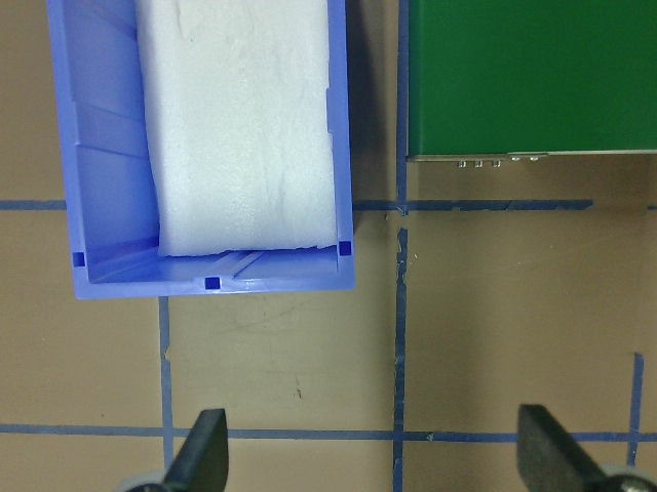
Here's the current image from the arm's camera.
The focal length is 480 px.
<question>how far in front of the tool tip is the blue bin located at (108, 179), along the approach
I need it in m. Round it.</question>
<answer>0.22 metres.</answer>
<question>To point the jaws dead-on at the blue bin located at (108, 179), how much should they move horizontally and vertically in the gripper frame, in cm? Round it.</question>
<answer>Left: 19 centimetres and up: 9 centimetres.</answer>
